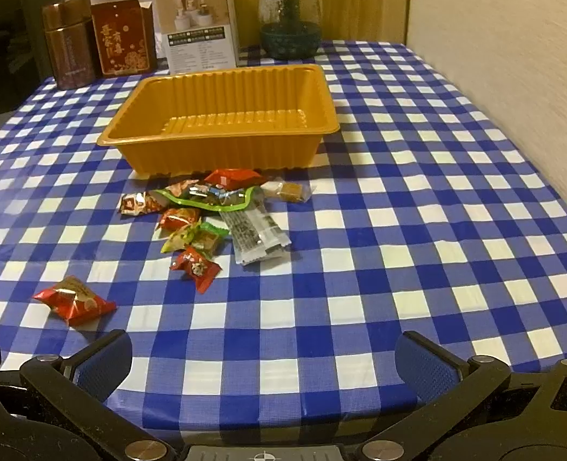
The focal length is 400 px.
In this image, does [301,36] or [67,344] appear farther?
[301,36]

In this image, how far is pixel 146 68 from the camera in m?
0.750

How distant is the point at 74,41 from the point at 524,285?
850 mm

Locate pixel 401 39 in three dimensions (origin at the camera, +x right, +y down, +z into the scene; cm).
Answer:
(28.5, -45.1, 85.7)

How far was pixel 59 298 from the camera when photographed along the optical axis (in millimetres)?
296

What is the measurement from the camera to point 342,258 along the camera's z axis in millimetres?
357

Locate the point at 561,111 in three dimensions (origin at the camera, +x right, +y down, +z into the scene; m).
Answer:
(0.346, -0.147, 0.398)

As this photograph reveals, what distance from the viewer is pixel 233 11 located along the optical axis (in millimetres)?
723

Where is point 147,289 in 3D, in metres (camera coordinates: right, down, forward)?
(-0.119, 0.052, 0.338)

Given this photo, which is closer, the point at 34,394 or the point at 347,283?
the point at 34,394

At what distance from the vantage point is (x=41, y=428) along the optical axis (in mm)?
54

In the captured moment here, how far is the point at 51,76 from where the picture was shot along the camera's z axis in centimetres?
88.9

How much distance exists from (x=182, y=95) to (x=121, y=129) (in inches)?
5.73

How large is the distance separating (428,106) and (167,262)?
470 millimetres

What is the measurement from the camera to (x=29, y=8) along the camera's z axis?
0.768 m

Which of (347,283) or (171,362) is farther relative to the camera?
(347,283)

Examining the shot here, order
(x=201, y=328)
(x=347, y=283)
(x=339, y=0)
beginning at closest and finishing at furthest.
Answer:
1. (x=201, y=328)
2. (x=347, y=283)
3. (x=339, y=0)

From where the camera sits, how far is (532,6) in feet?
1.312

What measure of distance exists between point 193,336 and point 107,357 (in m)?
0.203

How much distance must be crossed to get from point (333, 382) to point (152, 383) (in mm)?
129

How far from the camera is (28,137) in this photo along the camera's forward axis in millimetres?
581

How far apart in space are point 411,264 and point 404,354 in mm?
241

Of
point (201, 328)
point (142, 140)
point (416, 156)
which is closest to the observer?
point (201, 328)
